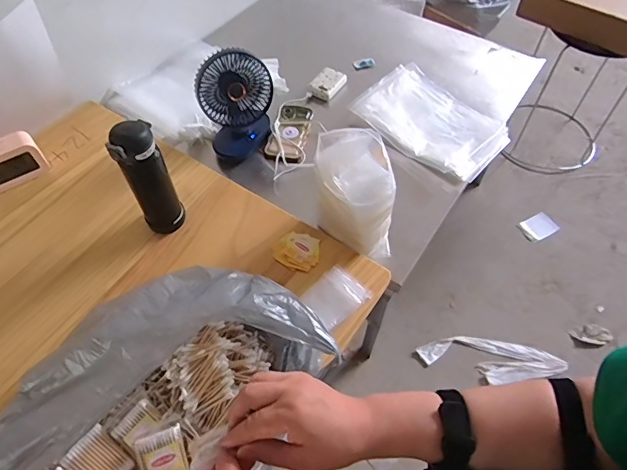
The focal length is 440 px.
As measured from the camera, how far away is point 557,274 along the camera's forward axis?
54.22 inches

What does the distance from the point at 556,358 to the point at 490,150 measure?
25.18 inches

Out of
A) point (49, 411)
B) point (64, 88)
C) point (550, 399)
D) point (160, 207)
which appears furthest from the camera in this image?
point (64, 88)

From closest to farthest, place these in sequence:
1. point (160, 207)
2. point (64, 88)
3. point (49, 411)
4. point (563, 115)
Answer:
1. point (49, 411)
2. point (160, 207)
3. point (64, 88)
4. point (563, 115)

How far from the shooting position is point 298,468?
0.391m

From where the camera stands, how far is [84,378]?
542 millimetres

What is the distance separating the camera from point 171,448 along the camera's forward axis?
1.769 feet

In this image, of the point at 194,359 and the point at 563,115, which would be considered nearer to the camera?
the point at 194,359

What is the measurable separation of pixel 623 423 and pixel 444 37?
115.8 centimetres

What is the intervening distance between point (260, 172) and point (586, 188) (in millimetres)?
1204

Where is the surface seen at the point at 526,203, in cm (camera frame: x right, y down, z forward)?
(72.6, -10.9, 150.4)

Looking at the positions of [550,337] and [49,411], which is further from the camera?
[550,337]

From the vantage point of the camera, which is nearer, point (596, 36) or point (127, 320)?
point (127, 320)

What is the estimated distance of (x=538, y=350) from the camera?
1225mm

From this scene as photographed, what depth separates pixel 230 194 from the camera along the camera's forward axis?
2.726 ft

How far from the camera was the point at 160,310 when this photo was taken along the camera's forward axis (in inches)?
22.50

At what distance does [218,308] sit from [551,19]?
135.5 centimetres

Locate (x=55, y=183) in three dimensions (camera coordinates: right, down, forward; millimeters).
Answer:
(-485, -96, 833)

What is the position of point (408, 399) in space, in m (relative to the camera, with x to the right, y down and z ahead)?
(0.091, 0.159, 0.426)

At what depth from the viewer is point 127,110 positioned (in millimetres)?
989

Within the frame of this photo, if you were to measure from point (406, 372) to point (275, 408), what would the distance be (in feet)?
2.827

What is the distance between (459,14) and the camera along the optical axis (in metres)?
1.816

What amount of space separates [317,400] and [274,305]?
190 millimetres
